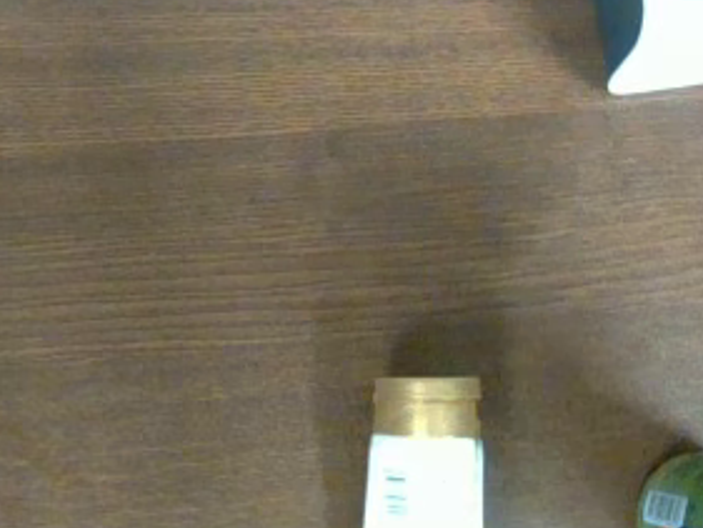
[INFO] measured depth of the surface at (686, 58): 42cm
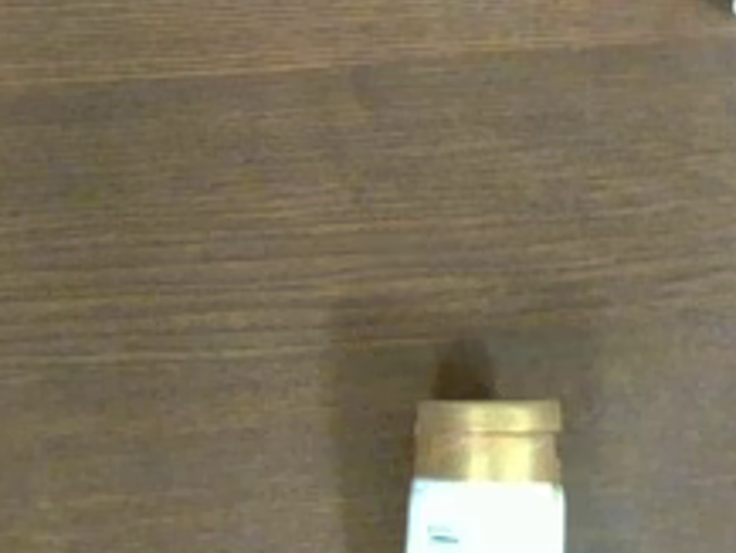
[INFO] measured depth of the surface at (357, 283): 40cm
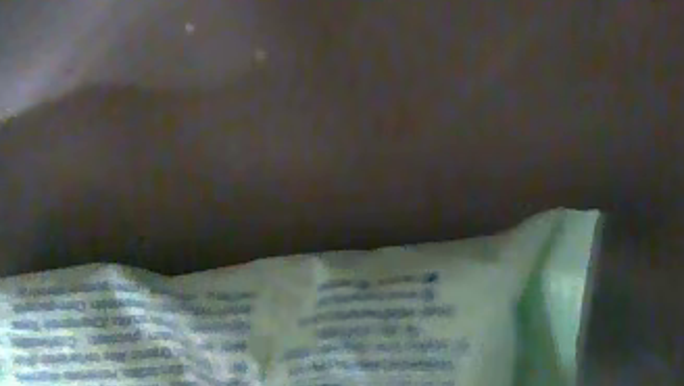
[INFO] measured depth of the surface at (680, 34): 10cm
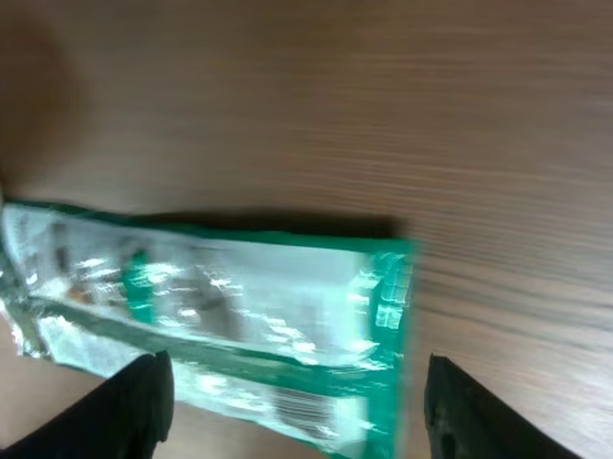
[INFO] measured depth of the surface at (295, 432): 23cm
